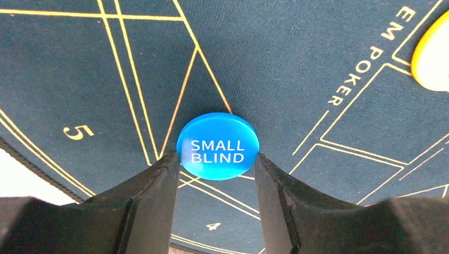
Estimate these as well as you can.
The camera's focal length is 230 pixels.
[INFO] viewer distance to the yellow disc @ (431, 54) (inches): 4.5
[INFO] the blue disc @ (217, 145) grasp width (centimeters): 5.0
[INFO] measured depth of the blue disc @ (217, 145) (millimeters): 138
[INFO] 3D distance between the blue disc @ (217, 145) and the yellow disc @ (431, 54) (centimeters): 12.1
